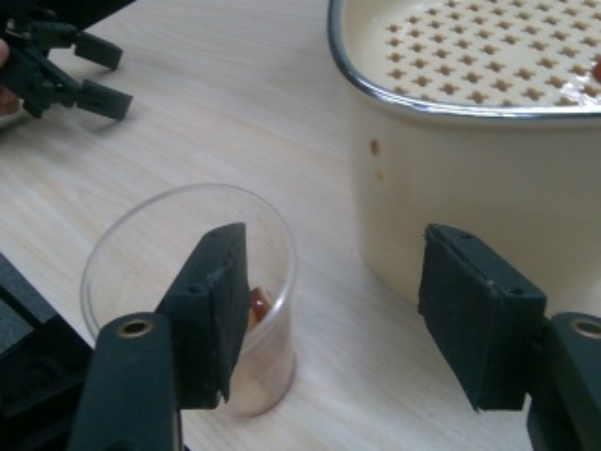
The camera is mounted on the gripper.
From the camera, the point at [261, 226] is more distant than the cream perforated container near [538, 177] by 3.9 cm.
Looking through the camera, the point at [19, 27] is about 31.3 cm away.
The camera sees the point at [575, 213] at a depth of 13.0 cm.
